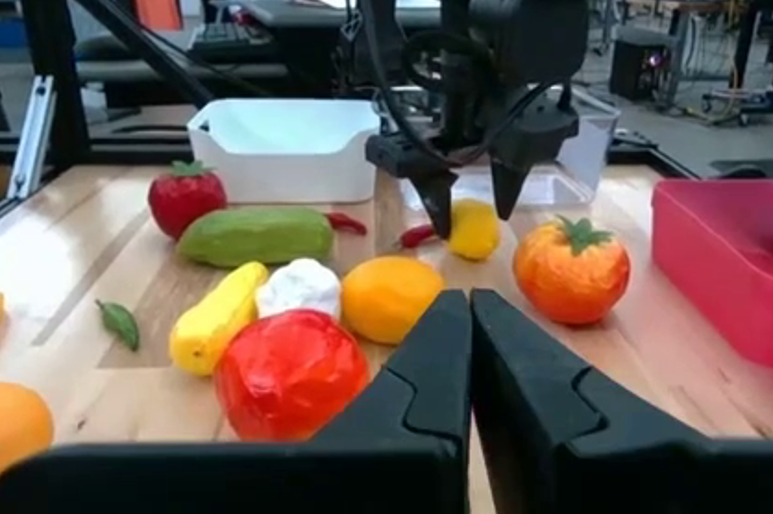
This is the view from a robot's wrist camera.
Operator: How far should the jaws open to grab the orange tomato (meters)? Leave out the unit.
Robot: 0.076
Operator: From where this photo was taken, how far away is the orange tomato (meters)? Leave out the unit.
Robot: 0.402
